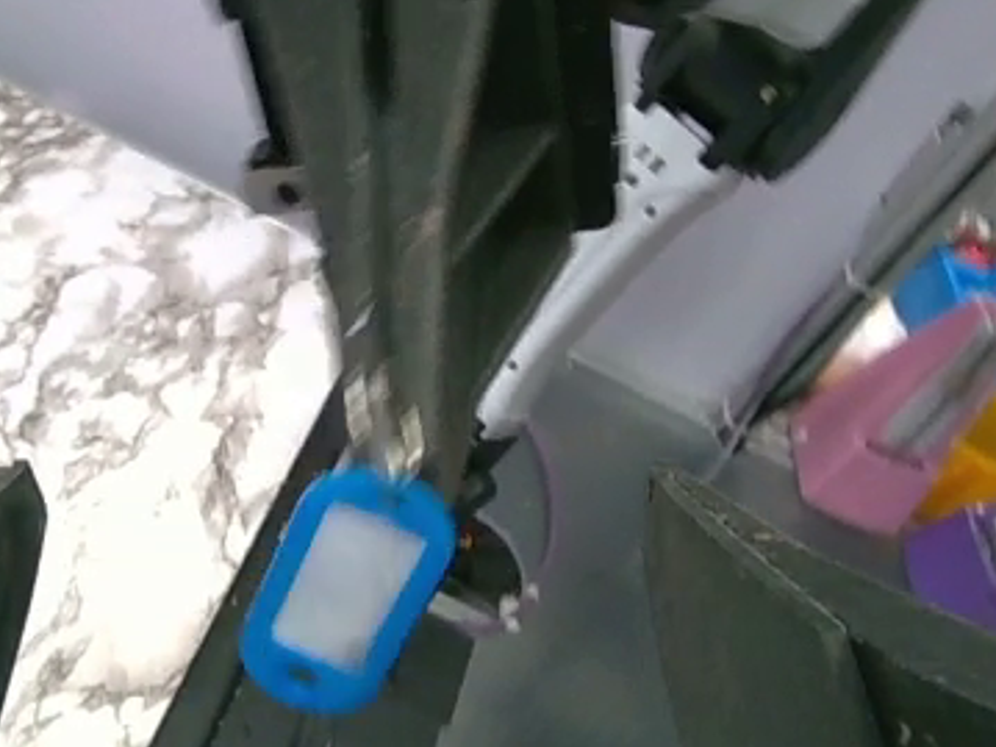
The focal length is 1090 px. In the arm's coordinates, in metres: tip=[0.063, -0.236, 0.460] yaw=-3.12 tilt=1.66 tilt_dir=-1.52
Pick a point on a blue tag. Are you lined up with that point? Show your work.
Blue tag: at (367, 542)
Spot straight below the gripper: (333, 505)
Offset right in the picture ≈ 0.006 m
Offset up in the picture ≈ -0.003 m
Picture right, in the arm's axes = (cos(yaw), sin(yaw)) = (cos(-3.12), sin(-3.12)) = (-1.000, -0.022)
Picture up, in the arm's axes = (-sin(yaw), cos(yaw)) = (0.022, -1.000)
Move = offset right × picture right + offset up × picture up = 0.006 × (-1.000, -0.022) + (-0.003) × (0.022, -1.000) = (-0.006, 0.003) m
Goal = tip + move = (0.063, -0.236) + (-0.006, 0.003) = (0.057, -0.233) m
Length of the move = √((-0.006)² + 0.003²) = 0.007 m
Lined up (within 0.02 m)? 0.007 < 0.02, so yes
